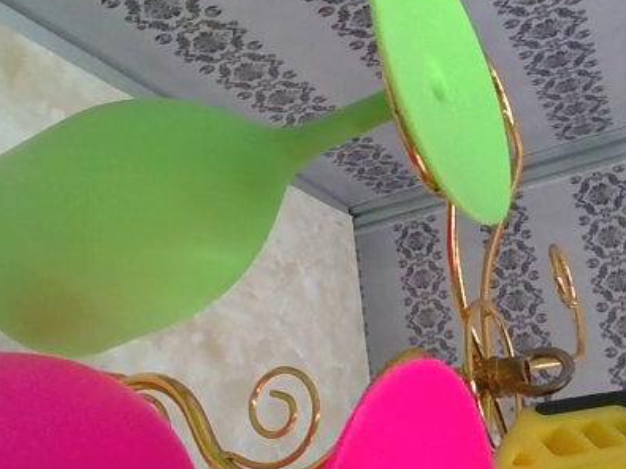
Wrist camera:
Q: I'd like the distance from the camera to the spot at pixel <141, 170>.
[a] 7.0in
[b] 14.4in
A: a
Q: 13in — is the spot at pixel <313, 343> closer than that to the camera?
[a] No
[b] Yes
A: a
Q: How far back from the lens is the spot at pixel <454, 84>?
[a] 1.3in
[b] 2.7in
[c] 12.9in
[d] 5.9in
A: d
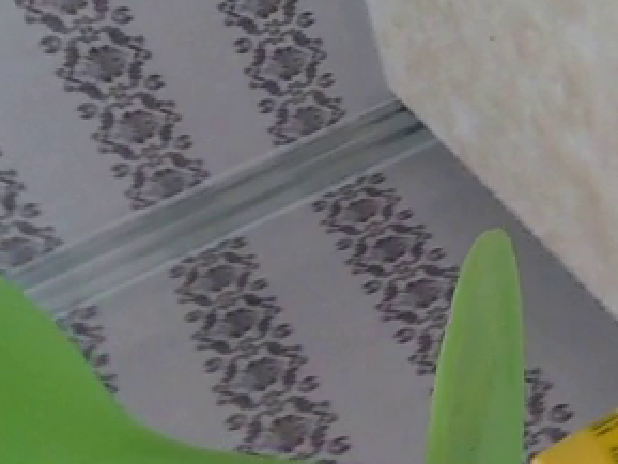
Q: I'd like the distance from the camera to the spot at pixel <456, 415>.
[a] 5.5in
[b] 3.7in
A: b
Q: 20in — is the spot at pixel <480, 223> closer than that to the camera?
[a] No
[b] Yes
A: a
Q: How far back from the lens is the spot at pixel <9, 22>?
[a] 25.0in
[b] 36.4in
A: a
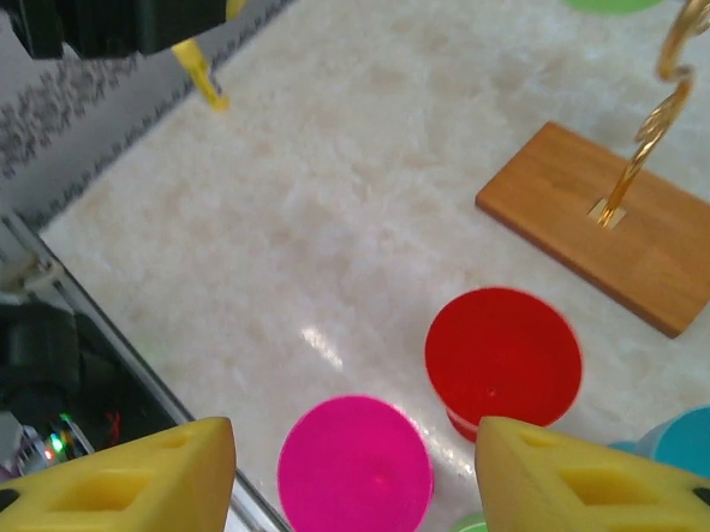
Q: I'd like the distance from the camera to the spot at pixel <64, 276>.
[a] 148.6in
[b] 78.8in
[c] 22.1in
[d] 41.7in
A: c
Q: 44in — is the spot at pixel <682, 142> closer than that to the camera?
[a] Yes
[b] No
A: a
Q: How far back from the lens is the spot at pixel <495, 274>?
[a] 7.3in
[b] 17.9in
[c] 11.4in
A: b
